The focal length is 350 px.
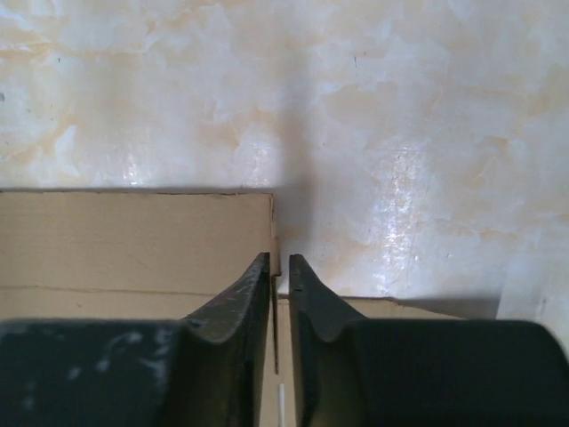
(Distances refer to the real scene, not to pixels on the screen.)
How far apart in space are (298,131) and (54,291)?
0.166m

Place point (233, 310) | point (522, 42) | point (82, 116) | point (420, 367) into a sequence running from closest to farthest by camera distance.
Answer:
1. point (420, 367)
2. point (233, 310)
3. point (522, 42)
4. point (82, 116)

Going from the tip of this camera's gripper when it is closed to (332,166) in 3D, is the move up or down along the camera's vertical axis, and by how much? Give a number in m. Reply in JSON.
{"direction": "up", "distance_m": 0.044}

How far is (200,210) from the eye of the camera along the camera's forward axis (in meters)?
0.180

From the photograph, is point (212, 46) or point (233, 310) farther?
point (212, 46)

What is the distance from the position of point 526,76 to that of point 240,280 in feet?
0.481

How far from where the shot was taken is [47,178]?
182 millimetres

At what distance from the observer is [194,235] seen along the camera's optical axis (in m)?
0.184

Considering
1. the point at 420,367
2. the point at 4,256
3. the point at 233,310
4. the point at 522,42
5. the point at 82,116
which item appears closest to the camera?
the point at 420,367

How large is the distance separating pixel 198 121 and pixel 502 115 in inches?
5.43

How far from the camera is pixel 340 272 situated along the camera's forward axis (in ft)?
0.607

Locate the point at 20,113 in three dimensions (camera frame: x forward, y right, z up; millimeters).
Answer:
(171, -132, 51)

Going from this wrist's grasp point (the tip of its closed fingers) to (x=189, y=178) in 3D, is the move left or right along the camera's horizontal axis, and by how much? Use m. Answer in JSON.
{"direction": "left", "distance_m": 0.044}

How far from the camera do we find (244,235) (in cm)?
18.2

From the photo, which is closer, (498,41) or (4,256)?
(498,41)

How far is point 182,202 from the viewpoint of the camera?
0.180 metres

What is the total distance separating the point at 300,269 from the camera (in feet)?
0.384

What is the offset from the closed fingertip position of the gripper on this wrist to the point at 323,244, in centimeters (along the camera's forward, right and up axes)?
(3.2, 2.4, 0.6)

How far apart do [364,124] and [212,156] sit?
7.4 cm

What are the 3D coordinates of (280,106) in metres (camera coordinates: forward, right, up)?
(0.160, -0.002, 0.050)

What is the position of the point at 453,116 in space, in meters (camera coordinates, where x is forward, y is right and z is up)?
(0.155, 0.076, 0.044)

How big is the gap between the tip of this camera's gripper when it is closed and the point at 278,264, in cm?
3.7

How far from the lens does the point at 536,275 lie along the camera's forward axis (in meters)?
0.176

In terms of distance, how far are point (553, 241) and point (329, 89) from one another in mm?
132

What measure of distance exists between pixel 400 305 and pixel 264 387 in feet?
0.321

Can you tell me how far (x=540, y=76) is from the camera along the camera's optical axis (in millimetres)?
146

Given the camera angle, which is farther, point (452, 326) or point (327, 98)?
point (327, 98)
